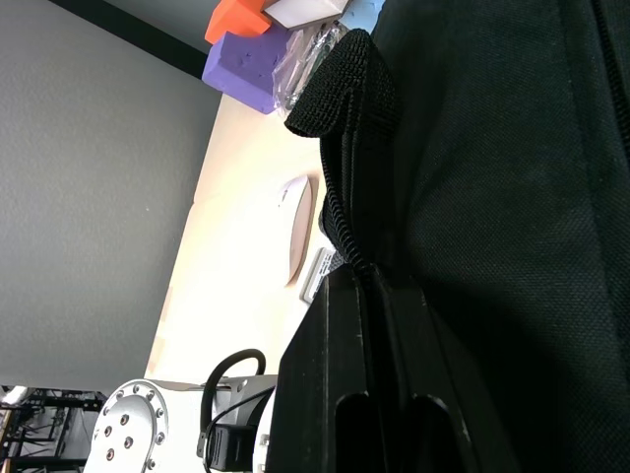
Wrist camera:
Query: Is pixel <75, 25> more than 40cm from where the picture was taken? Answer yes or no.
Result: Yes.
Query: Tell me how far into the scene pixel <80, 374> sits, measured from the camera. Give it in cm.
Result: Measured from the camera, pixel <80, 374> is 60.1cm away.
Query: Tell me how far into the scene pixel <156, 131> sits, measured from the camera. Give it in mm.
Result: In camera coordinates, pixel <156, 131> has a depth of 694mm.
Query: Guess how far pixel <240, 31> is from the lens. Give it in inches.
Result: Pixel <240, 31> has a depth from the camera of 17.0in.
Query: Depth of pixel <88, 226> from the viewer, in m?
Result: The estimated depth of pixel <88, 226> from the camera is 0.615m.
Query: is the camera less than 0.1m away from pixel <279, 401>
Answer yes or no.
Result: Yes.
